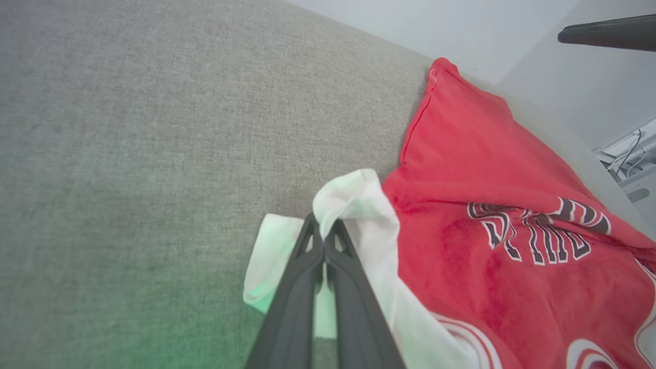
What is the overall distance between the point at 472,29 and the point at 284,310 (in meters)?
0.671

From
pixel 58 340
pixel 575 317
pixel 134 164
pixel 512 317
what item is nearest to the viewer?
pixel 58 340

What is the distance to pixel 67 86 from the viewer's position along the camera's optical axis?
11.9 centimetres

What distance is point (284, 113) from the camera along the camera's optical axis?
16.3 centimetres

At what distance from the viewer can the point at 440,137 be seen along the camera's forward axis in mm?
215

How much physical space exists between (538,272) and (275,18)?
11.94 inches

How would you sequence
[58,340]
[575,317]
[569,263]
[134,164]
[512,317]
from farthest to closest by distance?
[569,263] > [575,317] > [512,317] > [134,164] > [58,340]

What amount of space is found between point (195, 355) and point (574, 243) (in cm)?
28.7

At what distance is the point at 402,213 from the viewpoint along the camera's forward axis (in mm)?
152

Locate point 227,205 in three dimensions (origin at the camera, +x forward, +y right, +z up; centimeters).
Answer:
(12.0, -4.8, -0.5)

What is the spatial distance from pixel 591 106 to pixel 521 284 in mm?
1162

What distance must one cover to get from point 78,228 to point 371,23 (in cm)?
54.5

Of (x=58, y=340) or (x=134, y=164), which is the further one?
(x=134, y=164)

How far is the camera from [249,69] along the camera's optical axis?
0.568 ft

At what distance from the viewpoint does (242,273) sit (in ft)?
0.360

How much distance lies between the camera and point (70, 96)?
0.117 m

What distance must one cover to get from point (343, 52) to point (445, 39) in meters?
0.417

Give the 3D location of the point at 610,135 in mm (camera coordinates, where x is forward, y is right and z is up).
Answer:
(1044, 1243, 266)

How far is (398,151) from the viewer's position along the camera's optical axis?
189 mm

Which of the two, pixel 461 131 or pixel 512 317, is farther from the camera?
pixel 461 131

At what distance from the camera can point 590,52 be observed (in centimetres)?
67.9

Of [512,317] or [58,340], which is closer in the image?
[58,340]

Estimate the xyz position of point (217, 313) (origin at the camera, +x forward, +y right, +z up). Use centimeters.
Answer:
(10.0, -4.5, -4.8)
